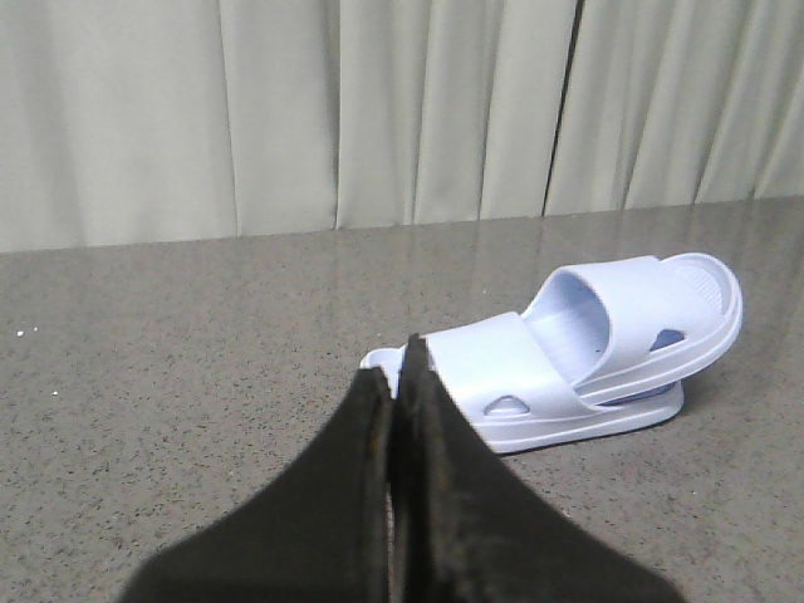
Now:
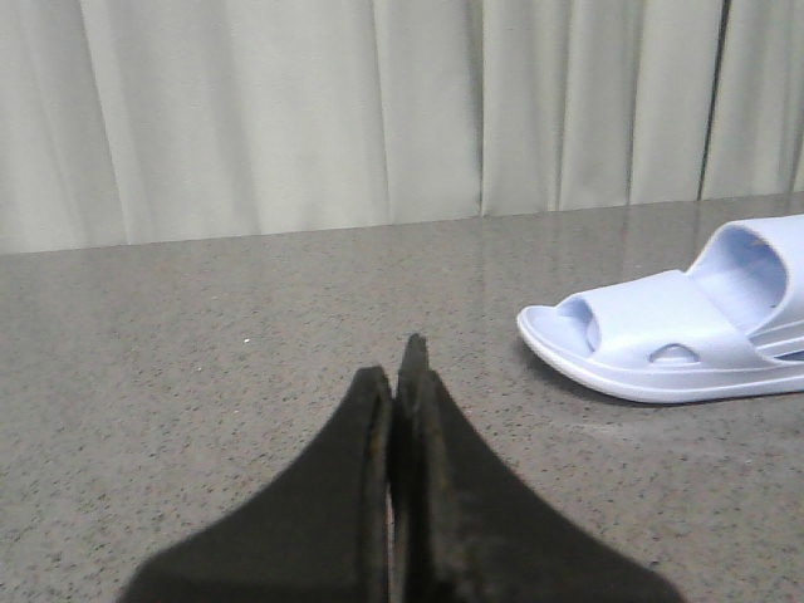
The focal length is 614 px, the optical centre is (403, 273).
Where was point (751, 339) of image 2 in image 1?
[576, 389]
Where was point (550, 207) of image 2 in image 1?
[406, 221]
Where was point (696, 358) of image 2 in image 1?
[526, 409]
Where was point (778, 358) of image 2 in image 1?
[599, 405]
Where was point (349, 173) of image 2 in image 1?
[190, 182]
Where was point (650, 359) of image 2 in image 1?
[485, 411]
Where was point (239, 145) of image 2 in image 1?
[56, 147]
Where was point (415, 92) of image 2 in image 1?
[262, 99]
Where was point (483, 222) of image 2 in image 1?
[337, 237]
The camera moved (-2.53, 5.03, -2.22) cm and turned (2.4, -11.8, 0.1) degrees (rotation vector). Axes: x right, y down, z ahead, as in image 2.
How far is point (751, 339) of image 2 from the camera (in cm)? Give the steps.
Match in image 1: (576, 389)
Lens distortion: small
With the camera's turn undone = (576, 389) rotated by (-2.4, 11.8, -0.1) degrees = (726, 427)
Disparity in y = 427 - 339 = 88 px
Pixels from centre = 427 - 273 = 154 px
Depth = (focal length * move down - pixels from centre * move ahead) / disparity = (614 * 5.03 - 154 * (-2.22)) / 88 = (3088.42 - (-341.88)) / 88 = 3430.3 / 88 = 39.0 cm
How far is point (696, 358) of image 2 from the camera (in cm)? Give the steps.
Match in image 1: (526, 409)
Lens distortion: small
With the camera's turn undone = (526, 409) rotated by (-2.4, 11.8, -0.1) degrees = (668, 446)
Disparity in y = 446 - 358 = 88 px
Pixels from centre = 446 - 273 = 173 px
Depth = (focal length * move down - pixels from centre * move ahead) / disparity = (614 * 5.03 - 173 * (-2.22)) / 88 = (3088.42 - (-384.06)) / 88 = 3472.48 / 88 = 39.5 cm
